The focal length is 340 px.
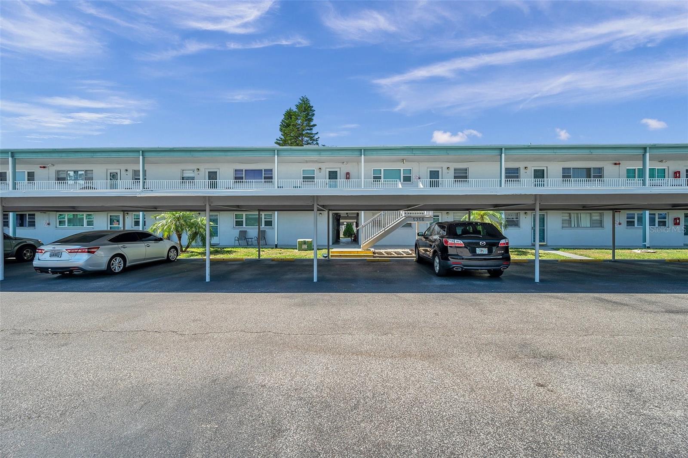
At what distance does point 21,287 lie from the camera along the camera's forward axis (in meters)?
8.41

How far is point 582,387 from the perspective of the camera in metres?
3.31

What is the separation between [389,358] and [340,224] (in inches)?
1090

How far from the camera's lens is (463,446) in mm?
2461

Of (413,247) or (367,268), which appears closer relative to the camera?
(367,268)

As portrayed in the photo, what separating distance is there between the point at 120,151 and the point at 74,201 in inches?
383

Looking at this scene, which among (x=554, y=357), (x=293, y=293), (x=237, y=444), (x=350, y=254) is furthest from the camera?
(x=350, y=254)

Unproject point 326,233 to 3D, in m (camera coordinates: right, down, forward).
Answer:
(-1.06, 0.25, 20.17)

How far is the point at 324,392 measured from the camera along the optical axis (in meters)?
3.23

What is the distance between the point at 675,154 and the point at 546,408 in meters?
22.2

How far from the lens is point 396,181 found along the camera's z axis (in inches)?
738

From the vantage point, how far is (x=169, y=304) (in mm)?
6625

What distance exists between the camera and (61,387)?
11.0ft

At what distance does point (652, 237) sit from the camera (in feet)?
65.3

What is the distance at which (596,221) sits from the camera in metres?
20.2

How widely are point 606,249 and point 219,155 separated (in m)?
21.1

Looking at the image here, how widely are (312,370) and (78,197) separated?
30.8 ft

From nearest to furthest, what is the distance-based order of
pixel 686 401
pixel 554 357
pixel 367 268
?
pixel 686 401
pixel 554 357
pixel 367 268

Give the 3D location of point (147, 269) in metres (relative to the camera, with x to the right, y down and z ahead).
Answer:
(-6.57, 1.37, 11.41)

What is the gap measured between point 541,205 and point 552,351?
776cm

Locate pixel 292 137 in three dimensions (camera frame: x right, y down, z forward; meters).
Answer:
(-6.43, -11.45, 42.66)

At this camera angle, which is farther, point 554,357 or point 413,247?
point 413,247

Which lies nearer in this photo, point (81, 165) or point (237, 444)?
point (237, 444)
